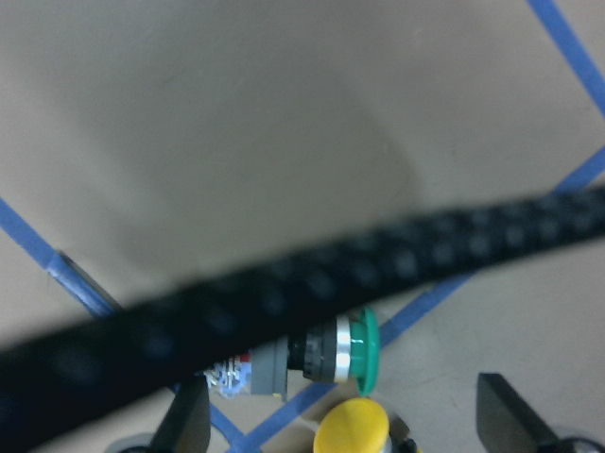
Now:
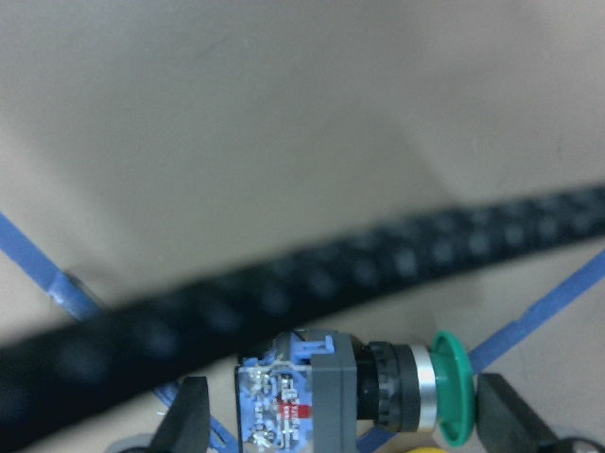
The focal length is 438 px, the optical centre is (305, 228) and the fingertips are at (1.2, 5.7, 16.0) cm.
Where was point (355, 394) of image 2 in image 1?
[287, 347]
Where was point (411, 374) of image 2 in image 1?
[332, 335]
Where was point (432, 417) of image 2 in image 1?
[345, 370]
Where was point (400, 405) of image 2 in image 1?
[321, 358]
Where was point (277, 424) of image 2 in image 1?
[223, 364]
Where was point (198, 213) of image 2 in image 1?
[166, 206]
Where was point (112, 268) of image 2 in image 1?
[99, 248]
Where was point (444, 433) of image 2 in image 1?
[358, 386]
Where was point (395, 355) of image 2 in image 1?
[322, 320]
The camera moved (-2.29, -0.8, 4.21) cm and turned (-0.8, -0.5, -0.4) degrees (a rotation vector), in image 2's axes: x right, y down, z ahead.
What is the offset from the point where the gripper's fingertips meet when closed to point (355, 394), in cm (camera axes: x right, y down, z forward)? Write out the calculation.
Match in image 1: (287, 347)
Lens distortion: small
Without the rotation = (287, 347) rotated by (0.8, 0.5, 0.4) degrees = (290, 340)
Shift in x = 290 − 355 = -65 px
Pixels from centre = 290 − 305 = -15 px
Depth = (focal length × move right − pixels from centre × move ahead) / shift = (438 × (-2.29) − (-15) × 4.21) / (-65) = (-1003.02 − (-63.15)) / (-65) = -939.87 / (-65) = 14.5 cm
Right of the camera = (x − centre x) × depth / focal length = (355 − 305) × 14.5 / 438 = 1.7 cm
Down from the camera = (y − centre y) × depth / focal length = (394 − 228) × 14.5 / 438 = 5.5 cm
From the fingertips = (right, down, depth) − fingertips = (1.7, 5.5, 14.5) − (1.2, 5.7, 16.0) = (0.5, -0.2, -1.5) cm
Would the fingertips close on that exact spot? yes
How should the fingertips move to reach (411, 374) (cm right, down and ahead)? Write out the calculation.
Match in image 1: (332, 335)
Lens distortion: small
Without the rotation = (332, 335) rotated by (0.8, 0.5, 0.4) degrees = (335, 329)
Shift in x = 335 − 411 = -76 px
Pixels from centre = 335 − 305 = 30 px
Depth = (focal length × move right − pixels from centre × move ahead) / shift = (438 × (-2.29) − 30 × 4.21) / (-76) = (-1003.02 − 126.3) / (-76) = -1129.32 / (-76) = 14.9 cm
Right of the camera = (x − centre x) × depth / focal length = (411 − 305) × 14.9 / 438 = 3.6 cm
Down from the camera = (y − centre y) × depth / focal length = (374 − 228) × 14.9 / 438 = 5.0 cm
From the fingertips = (right, down, depth) − fingertips = (3.6, 5.0, 14.9) − (1.2, 5.7, 16.0) = (2.4, -0.7, -1.1) cm
Would the fingertips close on that exact spot? maybe
